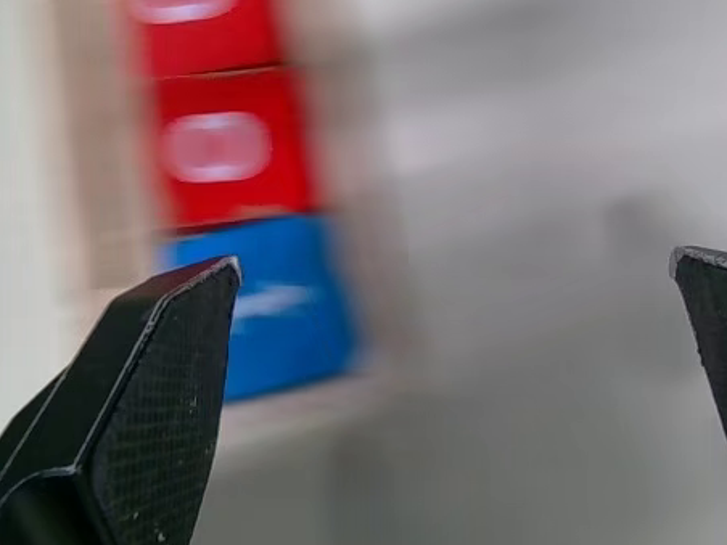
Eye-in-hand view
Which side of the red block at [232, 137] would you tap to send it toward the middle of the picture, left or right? left
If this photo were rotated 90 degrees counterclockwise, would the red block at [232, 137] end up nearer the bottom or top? bottom
